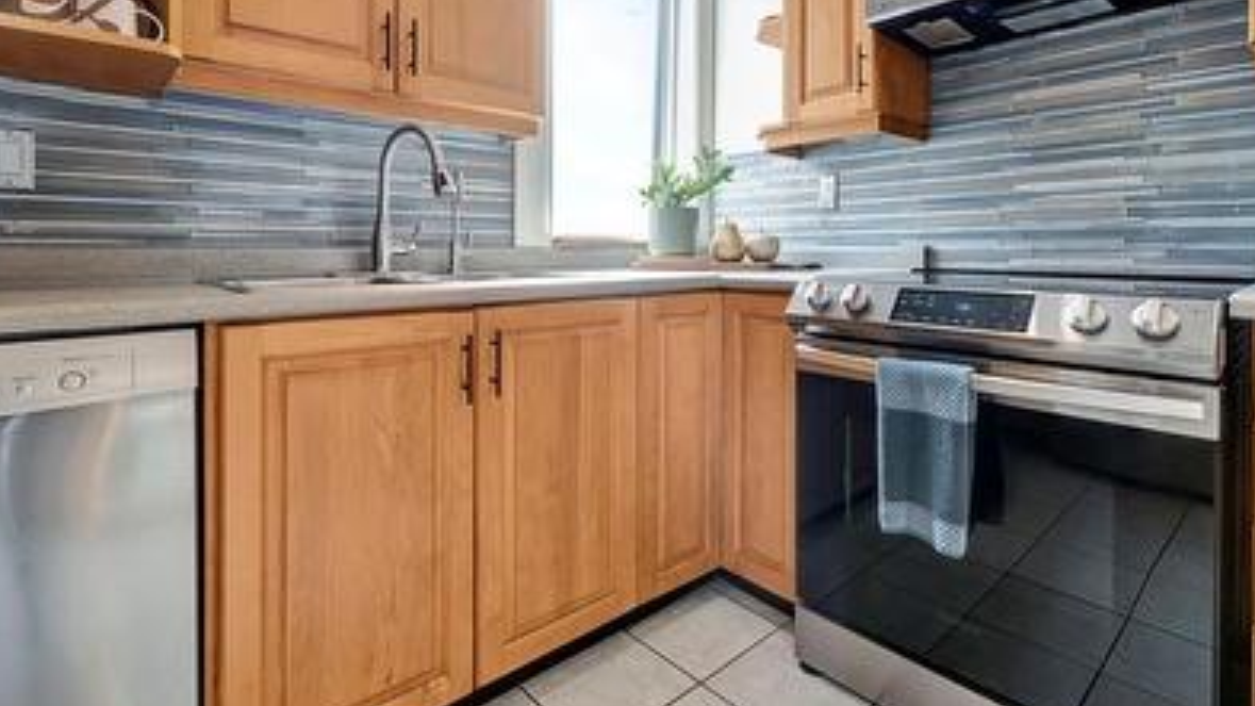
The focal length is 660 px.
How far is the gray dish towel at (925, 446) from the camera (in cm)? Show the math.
Edge pixels: (940, 361), (940, 554)
True span ≈ 37.5 cm
Span in pixels = 554 - 361 = 193 px
Distance = focal length · true span / span in pixels = 660 · 37.5 / 193 = 128.2 cm
